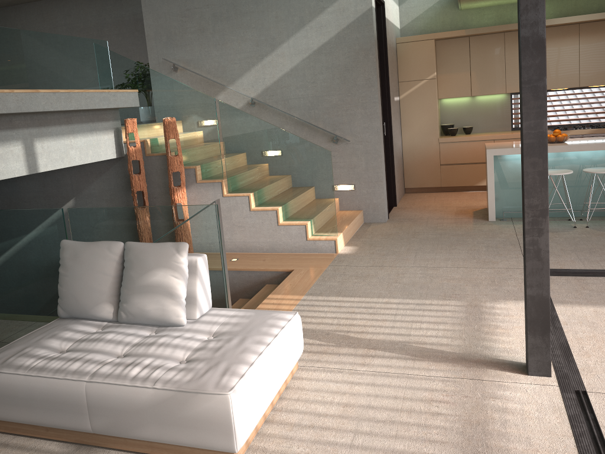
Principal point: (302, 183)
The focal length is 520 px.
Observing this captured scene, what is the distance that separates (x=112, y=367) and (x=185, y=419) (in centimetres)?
52

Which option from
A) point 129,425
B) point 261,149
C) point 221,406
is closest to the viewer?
point 221,406

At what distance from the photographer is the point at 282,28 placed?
6.91 metres

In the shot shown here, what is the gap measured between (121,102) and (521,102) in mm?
4438

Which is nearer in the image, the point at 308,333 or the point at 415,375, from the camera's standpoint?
the point at 415,375

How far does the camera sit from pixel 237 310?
3.34 meters

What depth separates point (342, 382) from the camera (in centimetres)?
308

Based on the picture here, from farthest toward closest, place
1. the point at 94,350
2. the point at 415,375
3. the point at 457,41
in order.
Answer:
the point at 457,41, the point at 415,375, the point at 94,350

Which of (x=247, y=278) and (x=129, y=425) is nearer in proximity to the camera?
(x=129, y=425)

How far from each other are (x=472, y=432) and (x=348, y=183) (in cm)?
463

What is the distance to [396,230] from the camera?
21.2ft

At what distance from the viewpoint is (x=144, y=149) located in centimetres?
622

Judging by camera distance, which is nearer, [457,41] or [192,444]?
[192,444]

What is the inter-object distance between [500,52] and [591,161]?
273 cm

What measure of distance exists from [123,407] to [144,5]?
6.31m

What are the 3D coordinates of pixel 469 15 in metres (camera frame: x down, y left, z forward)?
(-2.77, -2.77, 8.64)

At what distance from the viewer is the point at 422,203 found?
7.95 m

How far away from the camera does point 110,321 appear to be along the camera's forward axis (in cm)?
330

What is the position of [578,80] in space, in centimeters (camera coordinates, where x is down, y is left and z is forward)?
(-156, -420, 796)

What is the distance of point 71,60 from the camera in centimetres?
541

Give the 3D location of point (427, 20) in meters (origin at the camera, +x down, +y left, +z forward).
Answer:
(-2.76, -2.12, 8.85)

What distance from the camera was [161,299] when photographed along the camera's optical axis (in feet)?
10.2

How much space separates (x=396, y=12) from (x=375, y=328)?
629 cm
